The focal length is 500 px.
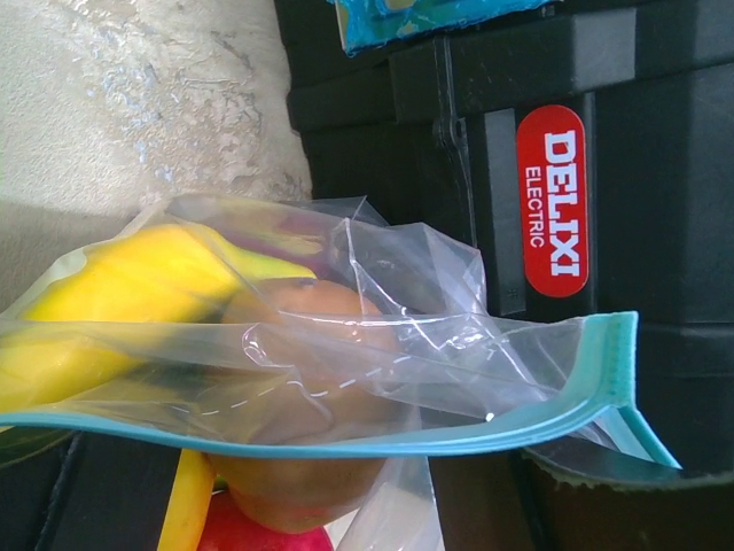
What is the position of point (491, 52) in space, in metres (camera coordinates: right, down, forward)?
(0.045, -0.081, 0.184)

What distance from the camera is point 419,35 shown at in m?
0.192

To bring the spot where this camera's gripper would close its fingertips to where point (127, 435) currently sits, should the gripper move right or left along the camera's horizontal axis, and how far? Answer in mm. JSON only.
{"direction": "left", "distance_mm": 24}

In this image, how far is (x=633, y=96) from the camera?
185 millimetres

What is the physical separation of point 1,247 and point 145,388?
98mm

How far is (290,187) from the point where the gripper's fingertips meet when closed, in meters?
0.154

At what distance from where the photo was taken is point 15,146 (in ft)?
0.526

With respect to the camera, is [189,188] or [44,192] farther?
[189,188]

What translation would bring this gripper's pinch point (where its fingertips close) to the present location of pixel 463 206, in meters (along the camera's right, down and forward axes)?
(0.060, -0.054, 0.067)

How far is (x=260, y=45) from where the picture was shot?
0.254 metres

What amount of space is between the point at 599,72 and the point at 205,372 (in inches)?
6.41

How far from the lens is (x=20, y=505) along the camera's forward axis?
0.060 metres

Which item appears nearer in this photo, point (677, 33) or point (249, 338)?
point (249, 338)

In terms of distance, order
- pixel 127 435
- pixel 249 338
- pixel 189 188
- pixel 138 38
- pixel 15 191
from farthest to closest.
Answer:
pixel 189 188 > pixel 138 38 > pixel 15 191 > pixel 249 338 > pixel 127 435

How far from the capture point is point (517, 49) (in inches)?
7.08

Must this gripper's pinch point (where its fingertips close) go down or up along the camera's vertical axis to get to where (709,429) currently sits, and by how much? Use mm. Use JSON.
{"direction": "down", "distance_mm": 39}

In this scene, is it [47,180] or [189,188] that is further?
[189,188]

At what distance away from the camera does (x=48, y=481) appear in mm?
67

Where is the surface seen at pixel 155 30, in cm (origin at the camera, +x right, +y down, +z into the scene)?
(-9.0, -10.4, 20.3)

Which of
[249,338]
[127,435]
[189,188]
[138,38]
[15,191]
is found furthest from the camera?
[189,188]

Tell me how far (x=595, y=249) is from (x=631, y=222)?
1.7cm

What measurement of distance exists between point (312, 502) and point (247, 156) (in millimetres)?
180

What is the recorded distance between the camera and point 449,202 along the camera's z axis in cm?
21.8

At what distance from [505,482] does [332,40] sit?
0.223m

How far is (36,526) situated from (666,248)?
214 millimetres

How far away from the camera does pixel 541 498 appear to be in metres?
0.065

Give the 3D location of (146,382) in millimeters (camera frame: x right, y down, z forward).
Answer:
(-50, 24, 109)
